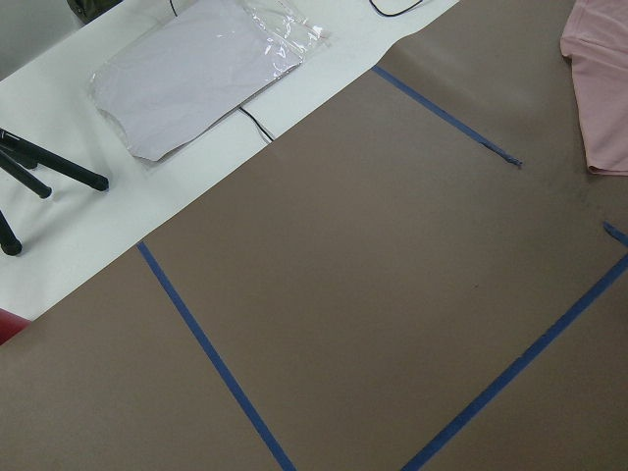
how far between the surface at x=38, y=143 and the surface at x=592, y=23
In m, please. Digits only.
0.934
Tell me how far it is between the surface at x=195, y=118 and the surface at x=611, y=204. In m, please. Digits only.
0.642
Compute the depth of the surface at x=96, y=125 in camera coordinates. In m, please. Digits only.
0.852
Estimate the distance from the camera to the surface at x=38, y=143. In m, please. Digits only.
0.860
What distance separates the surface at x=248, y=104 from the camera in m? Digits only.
0.805
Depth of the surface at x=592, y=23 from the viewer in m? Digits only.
0.608
